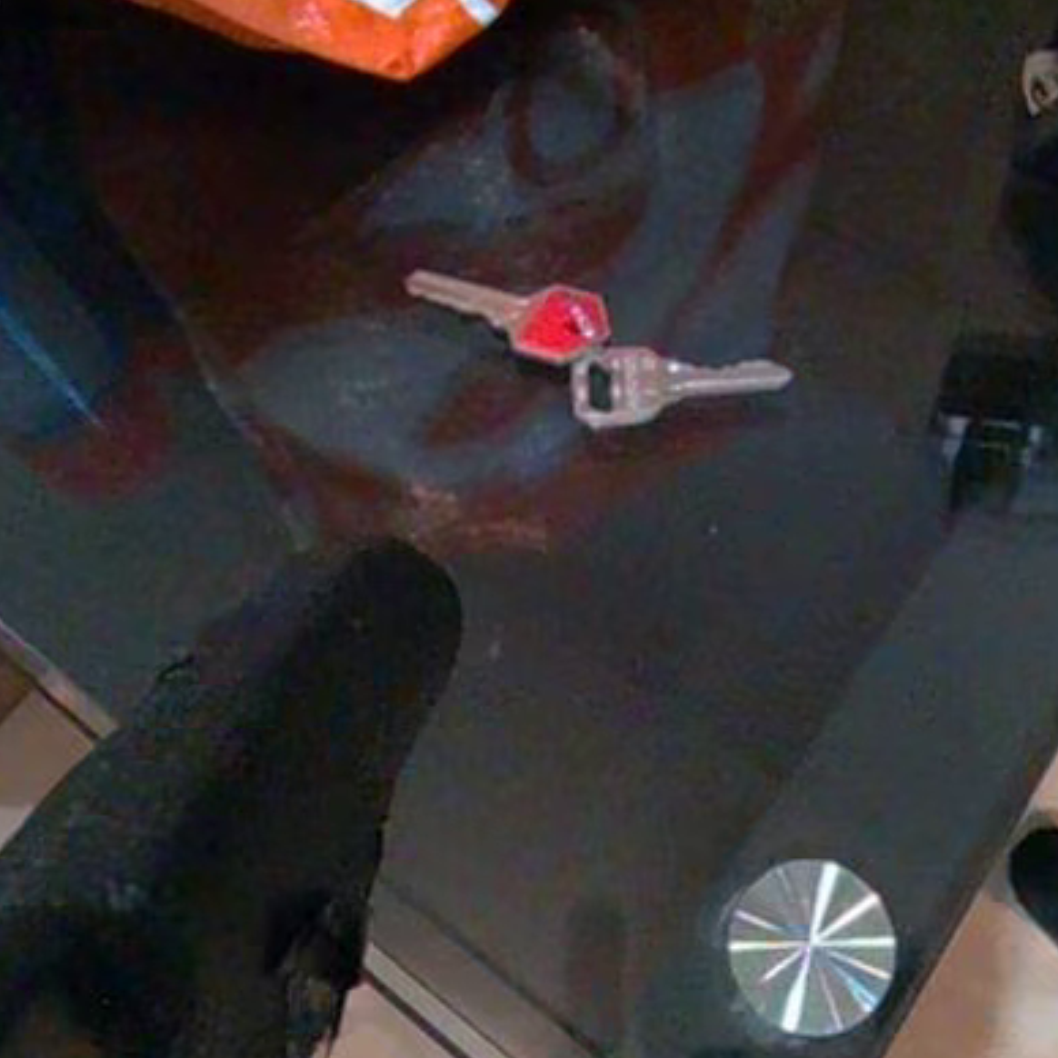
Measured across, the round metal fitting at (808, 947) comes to 3.1 centimetres.
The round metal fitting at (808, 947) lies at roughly 19.3 centimetres from the camera.
